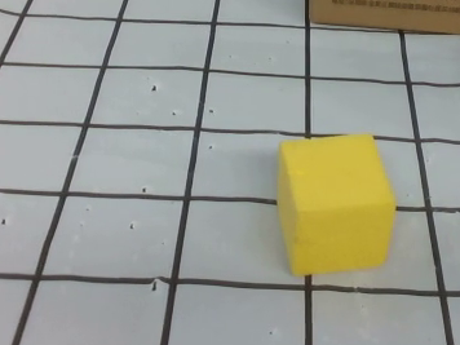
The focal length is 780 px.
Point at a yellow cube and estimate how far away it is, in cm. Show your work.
Position in the image: (334, 202)
Opposite edges: (329, 136), (342, 271)
Size in the image = √((342 − 329)² + (271 − 136)²) = 136 px
True size ≈ 5.2 cm
Distance = focal length × true size ÷ size in the image = 780 × 5.2 ÷ 136 = 29.8 cm
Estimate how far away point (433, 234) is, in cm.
31.8
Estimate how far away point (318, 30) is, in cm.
42.4
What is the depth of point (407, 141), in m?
0.36
